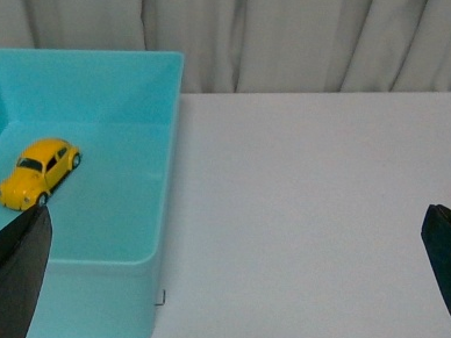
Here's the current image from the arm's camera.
**Does the toy at (50, 159) sit on the left-hand side of the gripper in this picture? (yes/no)**
Yes

**Quick check: fingertips to the toy at (50, 159), along the approach axis, how far (centimeters)?**
29.7cm

